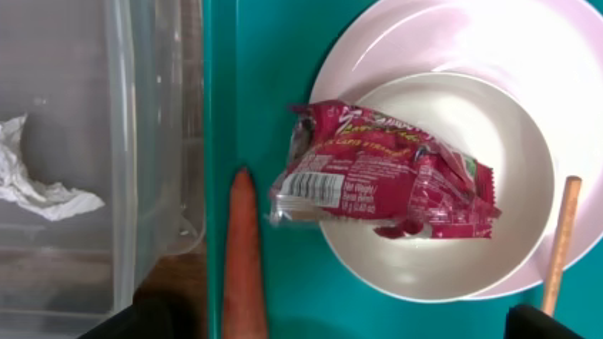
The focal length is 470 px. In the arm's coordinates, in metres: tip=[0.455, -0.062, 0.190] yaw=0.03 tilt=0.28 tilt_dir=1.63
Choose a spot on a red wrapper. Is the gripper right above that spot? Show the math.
Red wrapper: at (374, 173)
Spot straight below the gripper: (339, 181)
Gap right in the image ≈ 0.016 m
Gap up in the image ≈ 0.004 m
Image right, in the arm's axes = (cos(yaw), sin(yaw)) = (cos(0.03), sin(0.03)) = (1.000, 0.030)
Image up, in the arm's axes = (-sin(yaw), cos(yaw)) = (-0.030, 1.000)
Move = gap right * image right + gap up * image up = 0.016 * (1.000, 0.030) + 0.004 * (-0.030, 1.000) = (0.016, 0.004) m
Target = tip + move = (0.455, -0.062) + (0.016, 0.004) = (0.471, -0.058) m
Distance to move = sqrt(0.016^2 + 0.004^2) = 0.016 m
Lined up (within 0.02 m)? 0.016 < 0.02, so yes
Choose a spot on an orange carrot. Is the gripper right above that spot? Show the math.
Orange carrot: at (244, 325)
Spot straight below the gripper: (339, 181)
Gap right in the image ≈ -0.057 m
Gap up in the image ≈ -0.098 m
Image right, in the arm's axes = (cos(yaw), sin(yaw)) = (cos(0.03), sin(0.03)) = (1.000, 0.030)
Image up, in the arm's axes = (-sin(yaw), cos(yaw)) = (-0.030, 1.000)
Move = gap right * image right + gap up * image up = -0.057 * (1.000, 0.030) + (-0.098) * (-0.030, 1.000) = (-0.054, -0.100) m
Target = tip + move = (0.455, -0.062) + (-0.054, -0.100) = (0.401, -0.162) m
Distance to move = sqrt((-0.054)^2 + (-0.100)^2) = 0.114 m
Lined up (within 0.02 m)? 0.114 >= 0.02, so no
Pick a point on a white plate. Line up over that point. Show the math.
White plate: at (491, 23)
Spot straight below the gripper: (339, 181)
Gap right in the image ≈ 0.082 m
Gap up in the image ≈ 0.080 m
Image right, in the arm's axes = (cos(yaw), sin(yaw)) = (cos(0.03), sin(0.03)) = (1.000, 0.030)
Image up, in the arm's axes = (-sin(yaw), cos(yaw)) = (-0.030, 1.000)
Move = gap right * image right + gap up * image up = 0.082 * (1.000, 0.030) + 0.080 * (-0.030, 1.000) = (0.080, 0.082) m
Target = tip + move = (0.455, -0.062) + (0.080, 0.082) = (0.535, 0.020) m
Distance to move = sqrt(0.080^2 + 0.082^2) = 0.115 m
Lined up already (within 0.02 m)? 0.115 >= 0.02, so no
